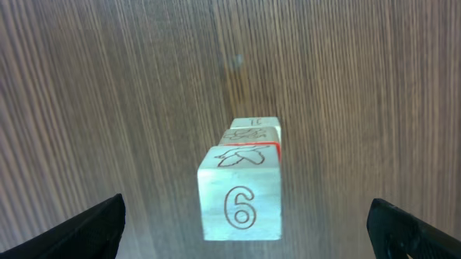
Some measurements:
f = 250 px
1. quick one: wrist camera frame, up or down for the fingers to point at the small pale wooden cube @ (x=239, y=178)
The answer is up.
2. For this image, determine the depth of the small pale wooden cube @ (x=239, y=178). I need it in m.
It's roughly 0.091 meters from the lens.
